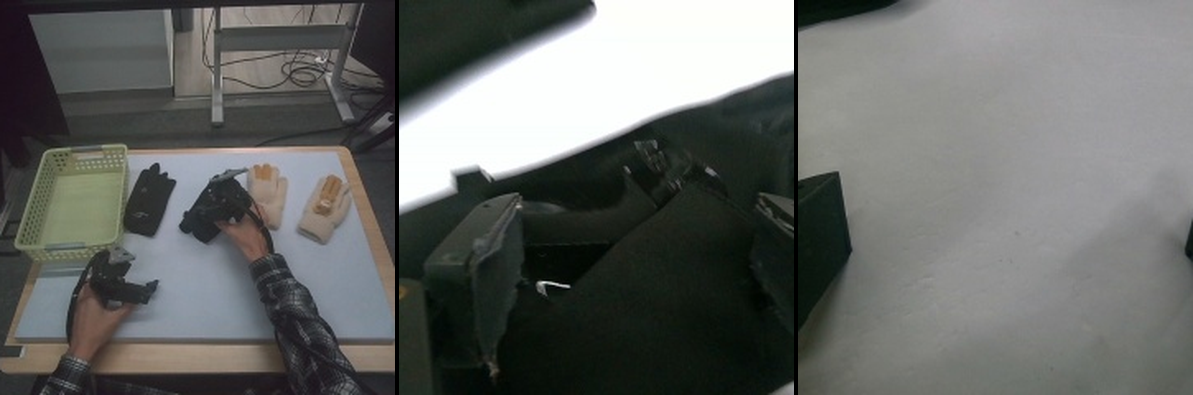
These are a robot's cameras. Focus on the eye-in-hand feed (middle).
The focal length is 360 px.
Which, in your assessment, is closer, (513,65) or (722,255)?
(722,255)

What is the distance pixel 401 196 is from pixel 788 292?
13.5cm

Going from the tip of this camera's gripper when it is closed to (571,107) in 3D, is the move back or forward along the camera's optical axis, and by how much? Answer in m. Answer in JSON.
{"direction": "forward", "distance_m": 0.046}

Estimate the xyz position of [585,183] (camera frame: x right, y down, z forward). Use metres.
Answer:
(-0.003, -0.004, 0.113)

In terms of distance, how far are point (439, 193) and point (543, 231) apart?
2.43 inches

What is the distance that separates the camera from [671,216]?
9.9 centimetres

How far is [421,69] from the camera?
0.512 feet

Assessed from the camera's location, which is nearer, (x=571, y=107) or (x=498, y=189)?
(x=498, y=189)

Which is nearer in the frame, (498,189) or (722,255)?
(722,255)

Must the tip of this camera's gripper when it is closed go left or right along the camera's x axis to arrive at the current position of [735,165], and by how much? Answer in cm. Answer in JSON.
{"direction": "right", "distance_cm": 3.1}

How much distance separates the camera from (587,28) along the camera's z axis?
0.182 metres

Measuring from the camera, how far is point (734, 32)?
0.179m

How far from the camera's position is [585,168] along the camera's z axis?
11.5cm

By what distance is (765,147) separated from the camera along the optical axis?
0.110 meters

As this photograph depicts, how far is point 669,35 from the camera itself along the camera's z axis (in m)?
0.179

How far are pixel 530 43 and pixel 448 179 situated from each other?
80 mm

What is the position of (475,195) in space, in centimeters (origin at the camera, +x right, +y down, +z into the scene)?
(-3.8, -0.1, 11.3)

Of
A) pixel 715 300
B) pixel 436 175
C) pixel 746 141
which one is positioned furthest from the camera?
pixel 436 175

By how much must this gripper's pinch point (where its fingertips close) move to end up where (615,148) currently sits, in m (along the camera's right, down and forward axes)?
(-0.006, -0.022, 0.006)

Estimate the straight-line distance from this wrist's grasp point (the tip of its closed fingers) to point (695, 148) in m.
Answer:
0.030

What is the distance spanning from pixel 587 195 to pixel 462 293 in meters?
0.055

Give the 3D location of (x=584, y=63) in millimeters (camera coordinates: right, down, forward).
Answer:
(-6, -64, 170)

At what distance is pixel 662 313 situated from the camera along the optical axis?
0.292 feet

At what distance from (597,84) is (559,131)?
3.1 centimetres

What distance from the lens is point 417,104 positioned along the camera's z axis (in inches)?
6.26

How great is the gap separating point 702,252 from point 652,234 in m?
0.014

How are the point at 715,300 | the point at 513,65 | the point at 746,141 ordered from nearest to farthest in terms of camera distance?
the point at 715,300, the point at 746,141, the point at 513,65
